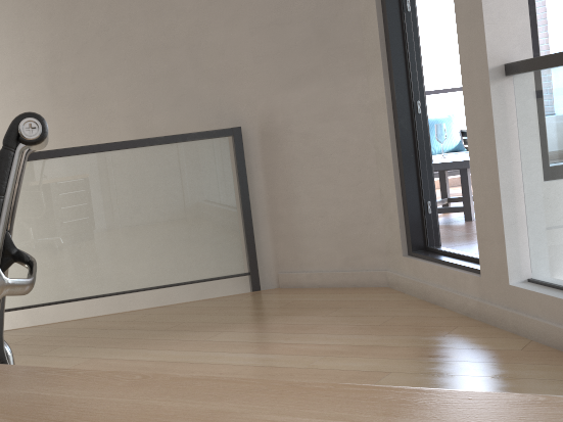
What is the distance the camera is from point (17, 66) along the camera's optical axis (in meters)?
6.41

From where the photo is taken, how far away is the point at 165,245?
5.37 m

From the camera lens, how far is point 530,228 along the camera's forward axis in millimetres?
3766

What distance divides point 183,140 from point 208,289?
1042 millimetres

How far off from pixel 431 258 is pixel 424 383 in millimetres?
1471

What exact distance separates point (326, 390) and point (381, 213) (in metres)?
4.52

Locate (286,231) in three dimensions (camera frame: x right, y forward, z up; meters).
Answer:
(0.03, 5.46, -0.12)

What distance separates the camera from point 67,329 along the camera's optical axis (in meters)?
4.96

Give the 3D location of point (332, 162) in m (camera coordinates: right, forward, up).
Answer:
(0.29, 5.25, 0.28)

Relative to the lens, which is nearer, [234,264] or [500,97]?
[500,97]

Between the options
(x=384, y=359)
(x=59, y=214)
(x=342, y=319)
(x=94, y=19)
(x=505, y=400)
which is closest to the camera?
(x=505, y=400)

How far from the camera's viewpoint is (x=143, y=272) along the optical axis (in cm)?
535

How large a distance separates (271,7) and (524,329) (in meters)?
2.53

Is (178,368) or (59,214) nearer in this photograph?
(178,368)

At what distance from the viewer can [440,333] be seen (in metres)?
3.93

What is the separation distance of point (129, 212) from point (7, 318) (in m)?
2.09

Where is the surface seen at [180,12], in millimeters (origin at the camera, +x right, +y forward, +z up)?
(-633, 5640, 1237)

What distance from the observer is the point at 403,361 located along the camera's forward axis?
355 cm

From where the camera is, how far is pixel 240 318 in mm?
4739

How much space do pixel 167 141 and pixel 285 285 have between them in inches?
44.3

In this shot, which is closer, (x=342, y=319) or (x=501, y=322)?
(x=501, y=322)

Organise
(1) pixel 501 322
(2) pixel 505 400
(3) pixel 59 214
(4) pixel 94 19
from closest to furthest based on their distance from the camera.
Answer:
(2) pixel 505 400, (1) pixel 501 322, (3) pixel 59 214, (4) pixel 94 19

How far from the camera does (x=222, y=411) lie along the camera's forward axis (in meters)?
0.62
